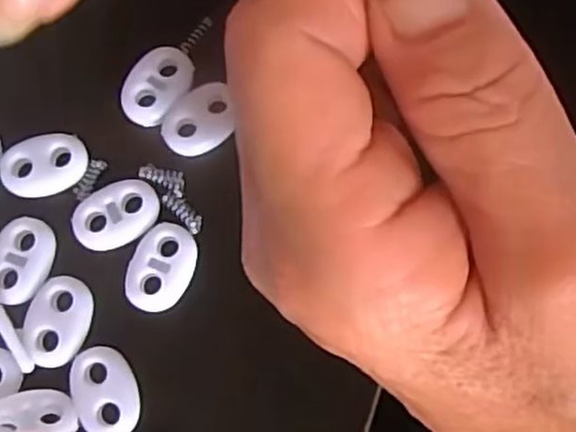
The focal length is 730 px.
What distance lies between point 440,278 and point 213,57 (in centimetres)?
10.8

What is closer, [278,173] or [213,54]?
[278,173]

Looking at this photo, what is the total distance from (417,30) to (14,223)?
0.383 ft

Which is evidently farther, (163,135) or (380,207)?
(163,135)

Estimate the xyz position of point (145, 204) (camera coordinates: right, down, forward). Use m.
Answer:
(-0.037, -0.003, 0.188)

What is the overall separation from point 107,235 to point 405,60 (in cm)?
9.7

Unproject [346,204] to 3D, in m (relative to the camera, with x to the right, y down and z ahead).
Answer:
(0.009, -0.002, 0.114)

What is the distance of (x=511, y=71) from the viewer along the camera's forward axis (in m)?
0.113

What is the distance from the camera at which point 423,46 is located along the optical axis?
4.70 inches

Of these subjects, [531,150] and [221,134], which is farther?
[221,134]

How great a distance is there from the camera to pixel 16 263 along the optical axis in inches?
7.20

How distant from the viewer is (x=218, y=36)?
201mm

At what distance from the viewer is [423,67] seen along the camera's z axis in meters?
0.117

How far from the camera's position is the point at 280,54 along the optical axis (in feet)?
0.380

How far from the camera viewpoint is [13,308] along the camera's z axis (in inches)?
7.21

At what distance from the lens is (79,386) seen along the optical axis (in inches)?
6.94

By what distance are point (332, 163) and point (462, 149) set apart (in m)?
0.020

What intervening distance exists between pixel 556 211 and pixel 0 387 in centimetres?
13.5

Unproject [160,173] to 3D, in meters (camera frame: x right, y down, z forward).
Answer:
(-0.034, -0.011, 0.192)

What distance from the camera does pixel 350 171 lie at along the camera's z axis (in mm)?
115
